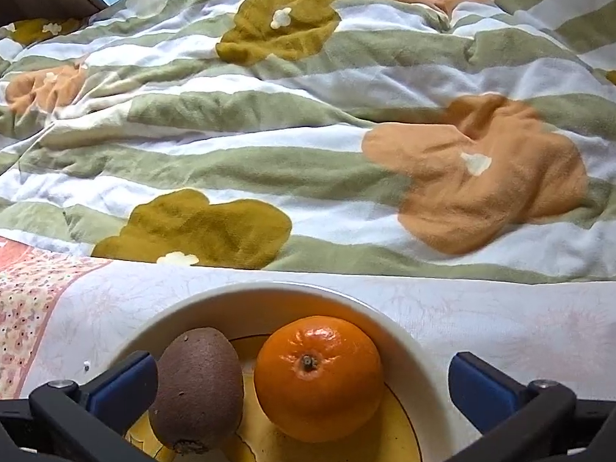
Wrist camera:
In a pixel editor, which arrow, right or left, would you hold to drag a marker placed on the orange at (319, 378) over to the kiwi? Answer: left
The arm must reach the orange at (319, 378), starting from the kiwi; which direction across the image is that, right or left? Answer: right
